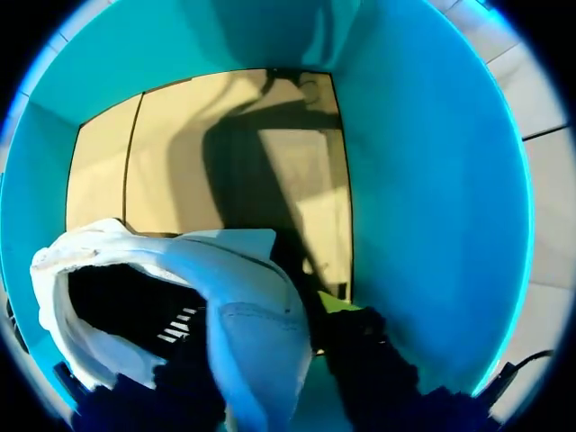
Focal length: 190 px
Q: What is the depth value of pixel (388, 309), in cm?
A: 9.9 cm
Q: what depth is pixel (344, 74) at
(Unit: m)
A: 0.127 m
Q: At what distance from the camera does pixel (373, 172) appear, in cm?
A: 11.5 cm
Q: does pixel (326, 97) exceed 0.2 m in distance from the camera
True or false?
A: false
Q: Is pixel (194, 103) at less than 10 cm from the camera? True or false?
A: false
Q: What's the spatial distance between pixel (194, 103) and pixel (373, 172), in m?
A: 0.170 m
